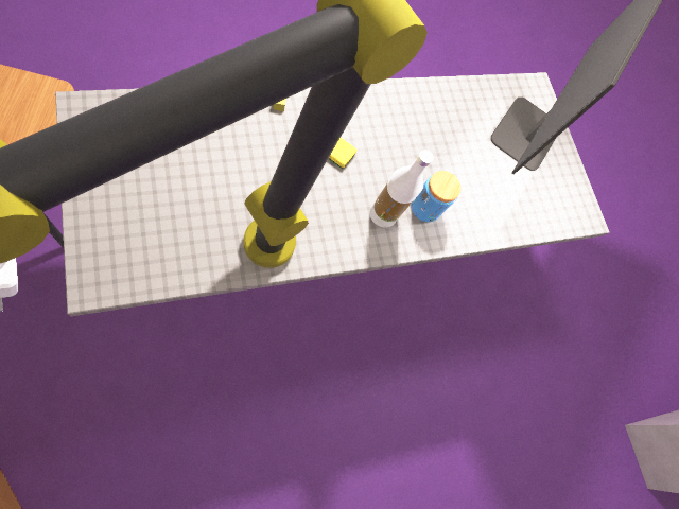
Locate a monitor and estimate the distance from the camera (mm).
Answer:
(576,92), 1174 mm

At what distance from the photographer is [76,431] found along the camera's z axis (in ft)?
5.409

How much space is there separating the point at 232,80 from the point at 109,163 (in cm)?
15.6

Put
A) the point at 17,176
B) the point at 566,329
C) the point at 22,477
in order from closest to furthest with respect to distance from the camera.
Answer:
the point at 17,176 < the point at 22,477 < the point at 566,329

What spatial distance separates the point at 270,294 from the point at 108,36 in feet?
4.470

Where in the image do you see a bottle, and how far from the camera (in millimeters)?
(400,191), 1110 millimeters

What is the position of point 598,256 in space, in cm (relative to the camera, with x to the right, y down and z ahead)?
(124.2, 0.8, 234.9)

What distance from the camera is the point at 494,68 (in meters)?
2.603

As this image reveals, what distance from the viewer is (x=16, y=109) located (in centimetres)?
149.1

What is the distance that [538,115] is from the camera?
1.520 meters

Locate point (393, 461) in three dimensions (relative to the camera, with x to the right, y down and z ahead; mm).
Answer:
(201, 776, 1836)

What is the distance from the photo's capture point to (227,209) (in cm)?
121.0

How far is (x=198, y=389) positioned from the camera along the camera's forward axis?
5.816ft

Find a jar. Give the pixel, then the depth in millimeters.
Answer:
[436,196], 1199 millimeters

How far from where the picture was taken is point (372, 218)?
1.280 metres

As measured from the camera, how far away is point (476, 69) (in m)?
2.573

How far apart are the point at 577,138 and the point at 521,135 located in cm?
131.6

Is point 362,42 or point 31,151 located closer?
point 31,151

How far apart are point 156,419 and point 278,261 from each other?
0.929 meters

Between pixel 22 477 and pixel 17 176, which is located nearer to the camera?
pixel 17 176
